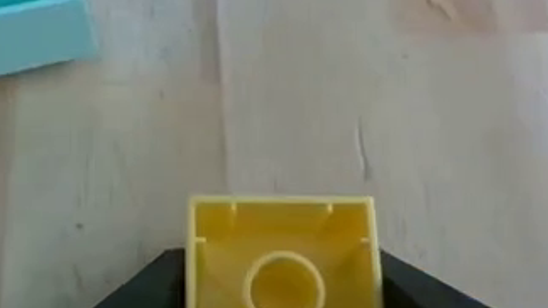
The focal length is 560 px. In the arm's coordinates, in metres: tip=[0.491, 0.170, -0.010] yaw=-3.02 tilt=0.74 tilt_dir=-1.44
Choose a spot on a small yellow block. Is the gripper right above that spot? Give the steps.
Small yellow block: pixel (286, 291)
Going straight down, the gripper lands at: (281, 282)
Error right in the image ~ -0.001 m
Error up in the image ~ -0.005 m
Image right, in the arm's axes = (cos(yaw), sin(yaw)) = (cos(-3.02), sin(-3.02)) = (-0.993, -0.121)
Image up, in the arm's axes = (-sin(yaw), cos(yaw)) = (0.121, -0.993)
Move = error right * image right + error up * image up = -0.001 * (-0.993, -0.121) + (-0.005) * (0.121, -0.993) = (0.000, 0.005) m
New position = tip + move = (0.491, 0.170) + (0.000, 0.005) = (0.491, 0.175) m
Distance to move = sqrt(0.000**2 + 0.005**2) = 0.005 m
Lined up (within 0.02 m)? 0.005 < 0.02, so yes
